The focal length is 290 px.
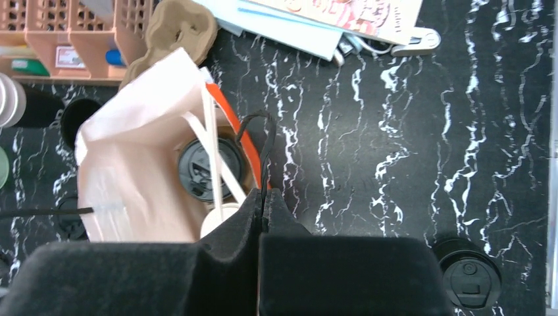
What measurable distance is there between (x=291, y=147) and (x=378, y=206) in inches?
6.78

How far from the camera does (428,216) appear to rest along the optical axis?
0.452m

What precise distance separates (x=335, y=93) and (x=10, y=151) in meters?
0.647

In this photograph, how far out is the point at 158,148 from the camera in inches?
11.41

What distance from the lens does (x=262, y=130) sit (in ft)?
1.610

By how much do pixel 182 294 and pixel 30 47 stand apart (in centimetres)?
63.0

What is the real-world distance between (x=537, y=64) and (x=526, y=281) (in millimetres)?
331

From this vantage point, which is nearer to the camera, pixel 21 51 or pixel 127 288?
pixel 127 288

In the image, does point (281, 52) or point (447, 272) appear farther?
point (281, 52)

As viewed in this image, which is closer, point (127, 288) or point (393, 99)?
point (127, 288)

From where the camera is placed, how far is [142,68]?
0.471m

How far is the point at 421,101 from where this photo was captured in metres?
0.454

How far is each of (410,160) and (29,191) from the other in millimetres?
720

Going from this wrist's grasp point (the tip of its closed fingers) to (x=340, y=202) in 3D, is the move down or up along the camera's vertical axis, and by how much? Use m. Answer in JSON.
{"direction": "down", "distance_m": 0.051}

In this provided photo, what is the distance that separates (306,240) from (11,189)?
0.762 metres

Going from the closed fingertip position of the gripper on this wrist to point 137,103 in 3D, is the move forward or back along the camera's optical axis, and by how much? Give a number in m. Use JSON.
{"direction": "forward", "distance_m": 0.098}

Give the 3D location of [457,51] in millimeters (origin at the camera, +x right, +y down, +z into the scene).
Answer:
(282, -173, 447)

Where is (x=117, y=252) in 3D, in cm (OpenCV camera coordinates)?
(-1.9, 1.1, 3.3)

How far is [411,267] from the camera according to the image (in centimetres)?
3.2

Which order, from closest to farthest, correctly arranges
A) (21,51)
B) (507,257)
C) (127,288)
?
(127,288) < (507,257) < (21,51)

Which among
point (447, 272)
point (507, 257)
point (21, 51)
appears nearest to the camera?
point (447, 272)

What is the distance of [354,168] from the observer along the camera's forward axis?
1.540 feet

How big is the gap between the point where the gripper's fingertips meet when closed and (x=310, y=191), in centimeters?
33.8

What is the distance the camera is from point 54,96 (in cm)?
52.7

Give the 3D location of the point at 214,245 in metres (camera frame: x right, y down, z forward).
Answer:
(-0.017, 0.023, 0.076)

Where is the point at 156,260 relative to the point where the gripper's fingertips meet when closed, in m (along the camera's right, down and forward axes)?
(-0.006, -0.006, -0.117)

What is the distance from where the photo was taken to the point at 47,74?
51.8 cm
